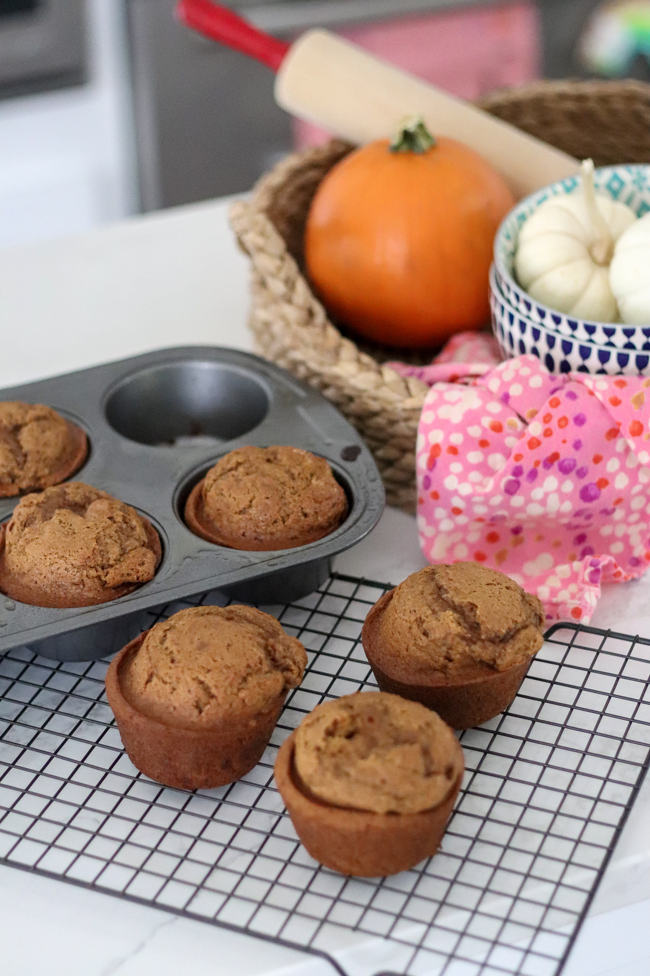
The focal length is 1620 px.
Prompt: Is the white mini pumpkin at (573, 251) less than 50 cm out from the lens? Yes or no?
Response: No

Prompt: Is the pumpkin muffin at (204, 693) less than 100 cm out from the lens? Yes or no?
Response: Yes

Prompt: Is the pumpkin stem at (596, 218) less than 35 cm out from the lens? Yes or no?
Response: No

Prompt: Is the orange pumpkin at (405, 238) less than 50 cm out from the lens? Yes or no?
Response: No

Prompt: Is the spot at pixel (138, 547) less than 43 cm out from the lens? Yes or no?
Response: No

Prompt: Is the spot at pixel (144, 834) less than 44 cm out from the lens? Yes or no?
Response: No

